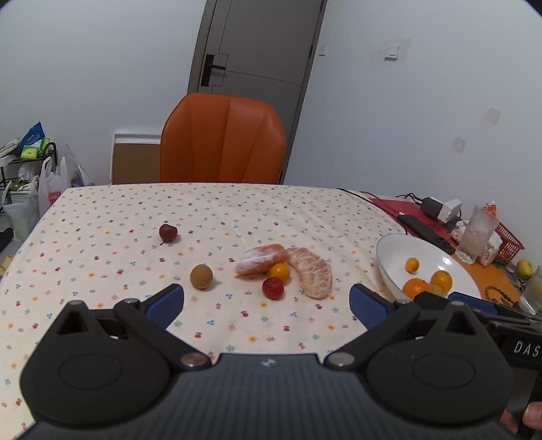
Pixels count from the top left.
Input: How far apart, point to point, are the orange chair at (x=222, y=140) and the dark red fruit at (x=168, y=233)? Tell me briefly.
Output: Just about 734 mm.
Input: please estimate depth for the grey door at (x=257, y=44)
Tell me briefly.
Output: Around 1469 mm.
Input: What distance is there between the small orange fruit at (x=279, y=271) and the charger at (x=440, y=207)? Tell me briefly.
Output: Roughly 580 mm in a straight line.
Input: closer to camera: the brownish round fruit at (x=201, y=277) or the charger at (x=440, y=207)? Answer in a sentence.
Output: The nearer one is the brownish round fruit.
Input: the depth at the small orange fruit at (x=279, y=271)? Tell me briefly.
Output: Close to 293 mm.
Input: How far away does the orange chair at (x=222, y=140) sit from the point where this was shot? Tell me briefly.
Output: Depth: 959 mm.
